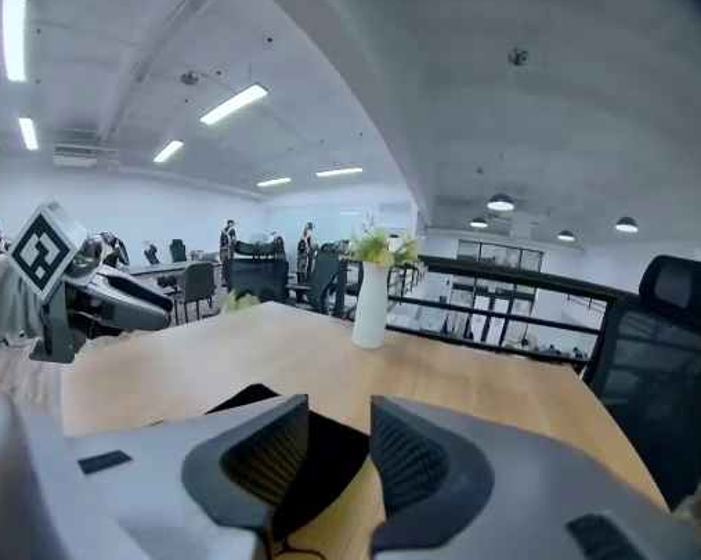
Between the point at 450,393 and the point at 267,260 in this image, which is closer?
the point at 450,393

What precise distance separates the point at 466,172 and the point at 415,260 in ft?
16.51

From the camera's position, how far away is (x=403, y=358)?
0.51 m

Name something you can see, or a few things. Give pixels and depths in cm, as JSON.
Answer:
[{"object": "bag", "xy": [329, 462], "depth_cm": 21.1}]

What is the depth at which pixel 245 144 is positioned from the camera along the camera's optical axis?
3.94m

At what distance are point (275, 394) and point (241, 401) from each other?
0.06 m

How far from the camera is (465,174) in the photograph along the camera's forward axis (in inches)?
169.18

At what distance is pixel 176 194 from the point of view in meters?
4.06

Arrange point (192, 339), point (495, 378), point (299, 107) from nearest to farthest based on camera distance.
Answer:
point (495, 378) → point (192, 339) → point (299, 107)

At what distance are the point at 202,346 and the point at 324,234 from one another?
527.7cm

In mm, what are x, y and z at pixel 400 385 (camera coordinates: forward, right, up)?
(403, 106, -219)

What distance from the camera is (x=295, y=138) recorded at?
12.925 feet

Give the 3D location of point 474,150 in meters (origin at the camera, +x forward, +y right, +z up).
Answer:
(3.439, 2.437, 2.551)

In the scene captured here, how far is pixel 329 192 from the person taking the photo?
543.9cm

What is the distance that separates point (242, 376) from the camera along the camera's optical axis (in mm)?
370

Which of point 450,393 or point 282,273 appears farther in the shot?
point 282,273

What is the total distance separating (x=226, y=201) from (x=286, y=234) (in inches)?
79.64

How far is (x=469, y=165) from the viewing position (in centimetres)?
393.5
